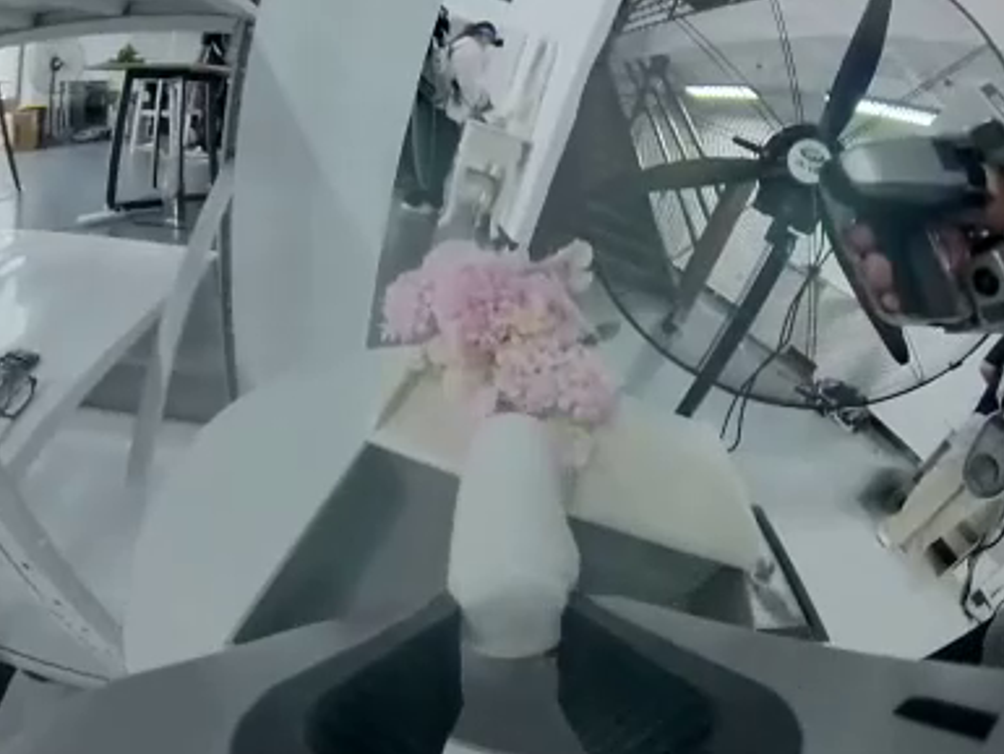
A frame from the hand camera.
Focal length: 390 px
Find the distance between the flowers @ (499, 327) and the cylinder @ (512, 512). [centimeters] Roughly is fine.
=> 12 cm
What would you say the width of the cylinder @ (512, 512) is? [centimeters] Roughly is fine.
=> 4 cm
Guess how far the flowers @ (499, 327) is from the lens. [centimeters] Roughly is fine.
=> 21 cm
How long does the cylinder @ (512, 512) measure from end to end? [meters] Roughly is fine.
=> 0.08 m
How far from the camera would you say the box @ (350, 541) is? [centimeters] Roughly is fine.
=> 21 cm
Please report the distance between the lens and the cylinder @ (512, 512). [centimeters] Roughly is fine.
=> 11 cm
